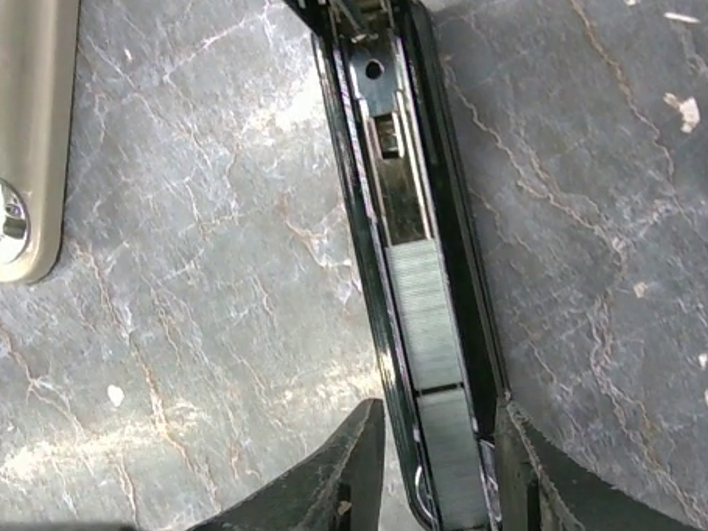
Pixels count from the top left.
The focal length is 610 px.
> Compute the lateral displacement of the long silver metal bar near (x=22, y=123) from the center of the fingertips. Give it in inches.
5 inches left.
> What is the projected distance from the fingertips to the long silver metal bar near (x=22, y=123) along the approach direction, in inches?
4 inches or so.
